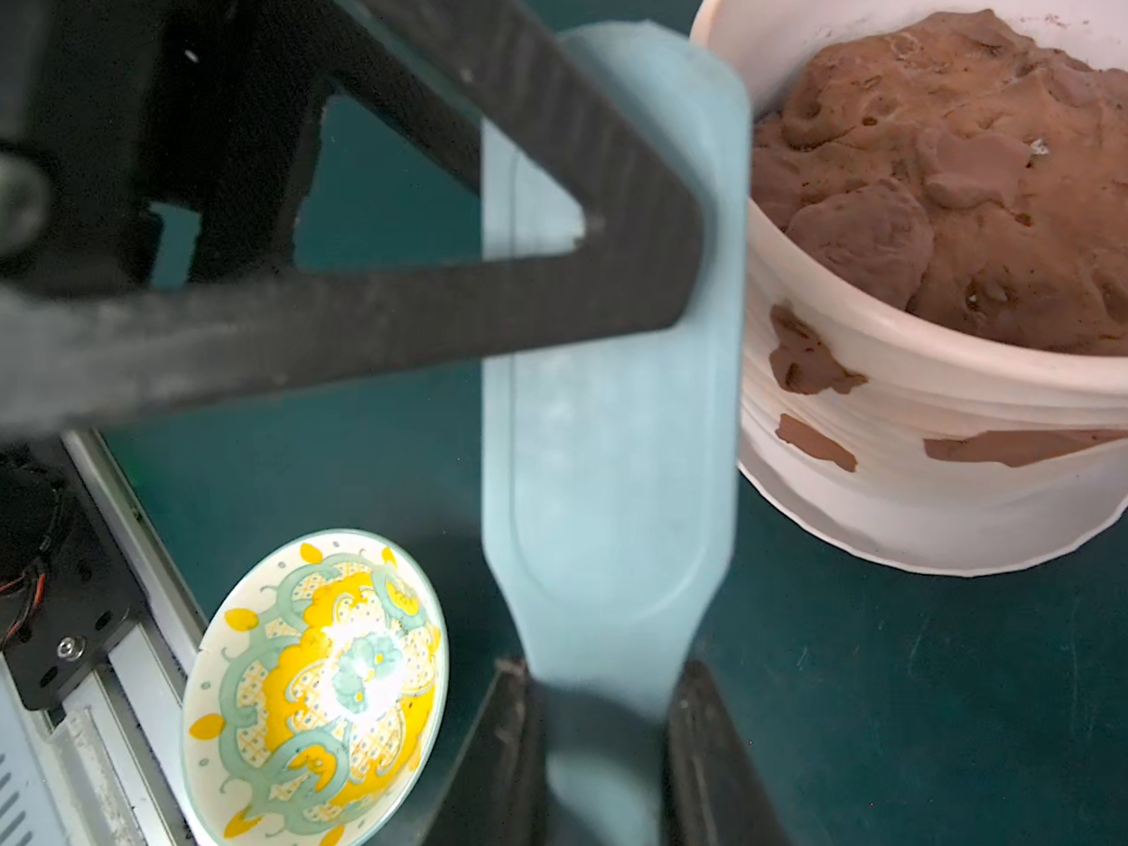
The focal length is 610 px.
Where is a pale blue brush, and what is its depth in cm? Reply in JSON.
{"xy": [610, 418], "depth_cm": 7.5}
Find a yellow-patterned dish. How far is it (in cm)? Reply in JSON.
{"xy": [315, 685], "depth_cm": 29.9}
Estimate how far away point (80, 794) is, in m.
0.310
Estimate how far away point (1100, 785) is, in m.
0.243
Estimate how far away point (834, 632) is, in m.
0.281
